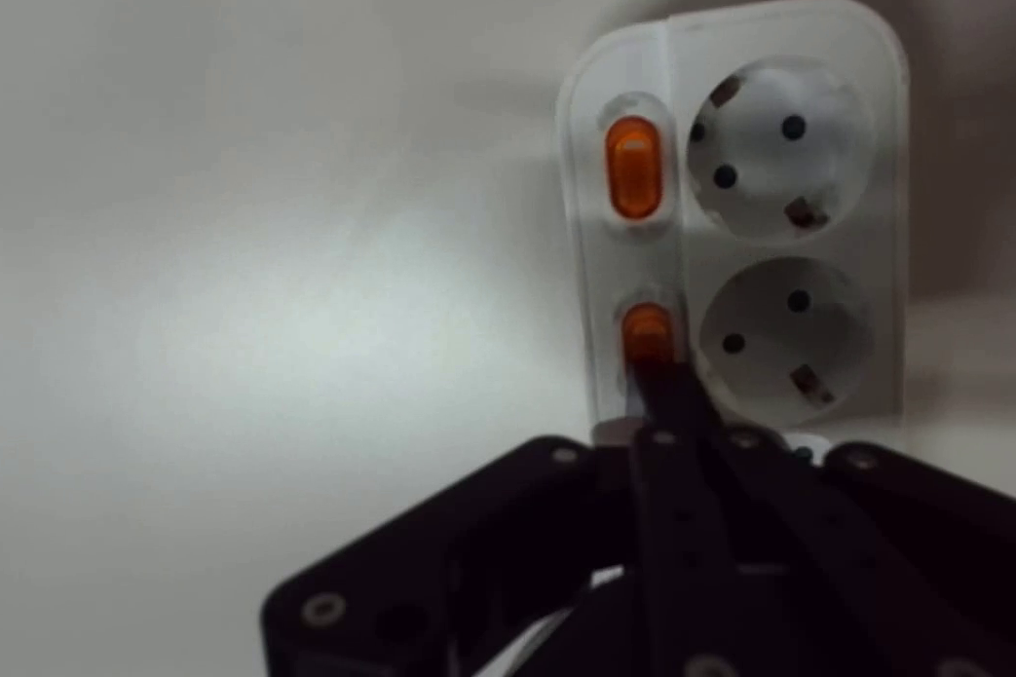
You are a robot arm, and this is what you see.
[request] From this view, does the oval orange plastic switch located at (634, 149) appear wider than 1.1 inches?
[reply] no
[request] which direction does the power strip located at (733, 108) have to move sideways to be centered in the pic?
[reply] left
